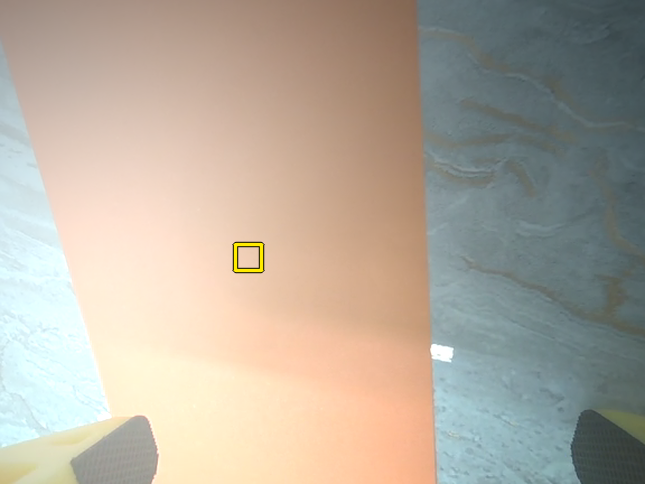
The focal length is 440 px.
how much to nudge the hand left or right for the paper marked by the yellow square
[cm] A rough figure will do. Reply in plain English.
From here, 3 cm left.
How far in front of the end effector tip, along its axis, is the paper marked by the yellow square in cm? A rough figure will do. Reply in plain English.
3 cm ahead.
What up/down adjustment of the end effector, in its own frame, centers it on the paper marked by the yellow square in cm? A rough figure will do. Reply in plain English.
3 cm up.
